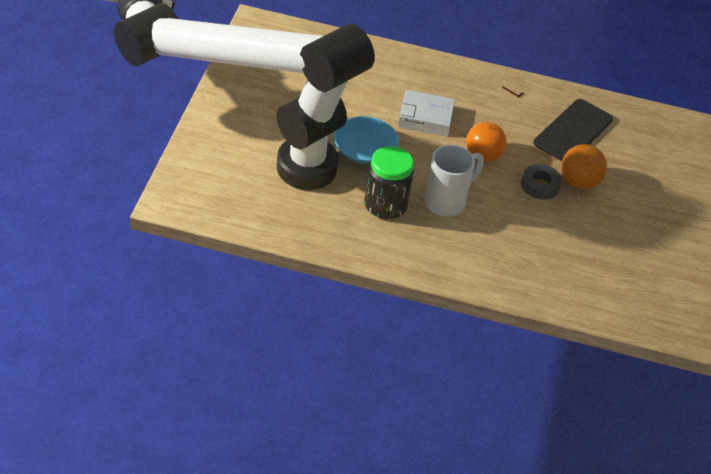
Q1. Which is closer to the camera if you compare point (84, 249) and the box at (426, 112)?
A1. the box at (426, 112)

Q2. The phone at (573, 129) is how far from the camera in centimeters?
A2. approx. 229 centimeters

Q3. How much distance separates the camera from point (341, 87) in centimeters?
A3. approx. 198 centimeters

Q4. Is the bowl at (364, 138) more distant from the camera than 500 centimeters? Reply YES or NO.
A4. NO

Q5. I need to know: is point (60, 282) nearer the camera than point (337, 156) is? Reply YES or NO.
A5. NO

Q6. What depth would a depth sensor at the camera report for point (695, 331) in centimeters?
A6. approx. 201 centimeters

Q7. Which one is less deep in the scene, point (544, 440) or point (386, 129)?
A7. point (386, 129)

